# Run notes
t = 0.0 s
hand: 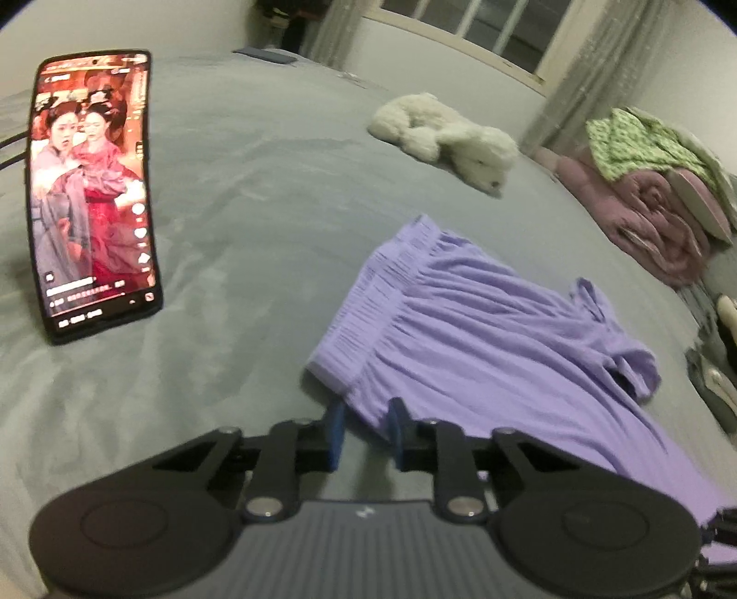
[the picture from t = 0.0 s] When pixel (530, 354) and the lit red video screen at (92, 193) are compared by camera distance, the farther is pixel (530, 354).
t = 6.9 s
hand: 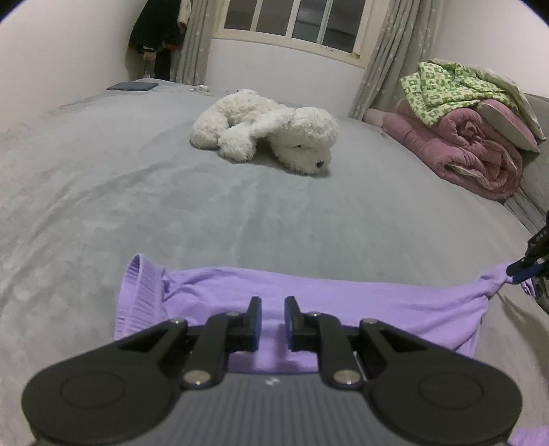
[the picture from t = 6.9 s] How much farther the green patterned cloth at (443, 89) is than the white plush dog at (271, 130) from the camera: 35.5 cm.
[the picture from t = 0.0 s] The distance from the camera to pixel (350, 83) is 104.1 cm.
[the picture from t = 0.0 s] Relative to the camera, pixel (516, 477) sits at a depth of 7.1 cm.
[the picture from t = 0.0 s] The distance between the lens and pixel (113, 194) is 13.9 cm.
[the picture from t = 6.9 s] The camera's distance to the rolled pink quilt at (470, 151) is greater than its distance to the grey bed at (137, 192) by 41.7 cm.
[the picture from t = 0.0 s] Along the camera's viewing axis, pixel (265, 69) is 83.5 cm out.
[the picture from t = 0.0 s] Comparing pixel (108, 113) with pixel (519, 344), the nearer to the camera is pixel (108, 113).
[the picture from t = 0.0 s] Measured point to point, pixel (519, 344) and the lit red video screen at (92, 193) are 29.9 cm apart.
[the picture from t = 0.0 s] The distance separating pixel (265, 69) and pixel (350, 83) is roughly 34.2 cm.
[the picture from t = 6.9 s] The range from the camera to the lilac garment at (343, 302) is 21.7 cm.
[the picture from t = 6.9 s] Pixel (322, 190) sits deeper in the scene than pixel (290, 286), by 18.0 cm.
